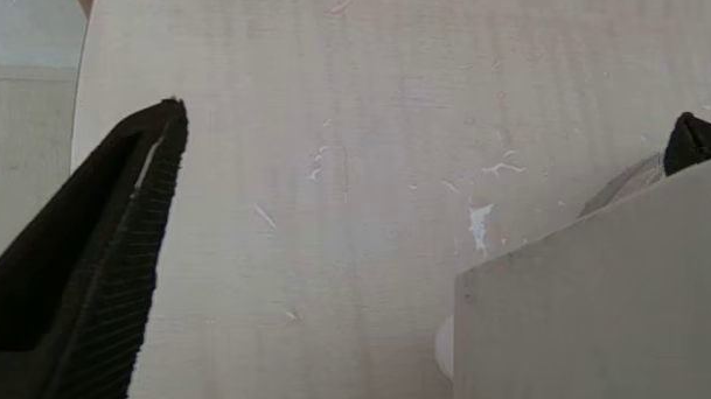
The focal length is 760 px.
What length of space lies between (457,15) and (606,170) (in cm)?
6.9

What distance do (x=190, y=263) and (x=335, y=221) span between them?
4.3cm

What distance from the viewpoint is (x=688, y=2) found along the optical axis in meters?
0.258

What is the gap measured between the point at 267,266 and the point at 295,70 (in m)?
0.061

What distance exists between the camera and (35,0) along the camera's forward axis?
3.457 feet

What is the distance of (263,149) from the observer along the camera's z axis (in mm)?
226

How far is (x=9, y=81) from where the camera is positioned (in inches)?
40.31

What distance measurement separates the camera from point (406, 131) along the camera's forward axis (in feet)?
0.765

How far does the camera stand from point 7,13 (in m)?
1.044

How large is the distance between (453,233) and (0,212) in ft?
2.963

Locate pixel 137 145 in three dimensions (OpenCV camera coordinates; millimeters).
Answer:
(-31, -8, 109)

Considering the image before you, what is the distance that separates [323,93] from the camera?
0.232 meters

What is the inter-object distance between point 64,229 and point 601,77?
7.78 inches

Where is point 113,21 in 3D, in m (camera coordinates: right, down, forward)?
(-0.073, -0.054, 0.229)

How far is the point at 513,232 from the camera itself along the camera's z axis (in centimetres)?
23.0

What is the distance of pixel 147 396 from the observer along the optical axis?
207 mm

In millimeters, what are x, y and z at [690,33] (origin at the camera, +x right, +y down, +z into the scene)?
(115, -57, 255)

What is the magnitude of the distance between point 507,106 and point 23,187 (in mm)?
898
